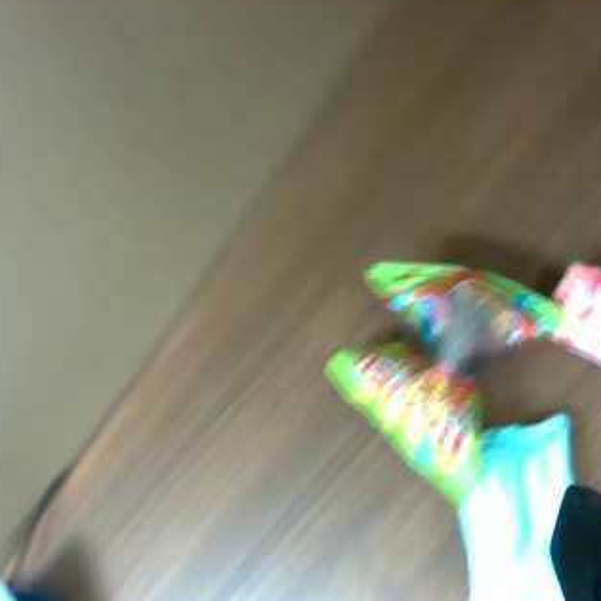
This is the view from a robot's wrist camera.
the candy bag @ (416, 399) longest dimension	11.6 centimeters
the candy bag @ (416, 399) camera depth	45.0 centimeters
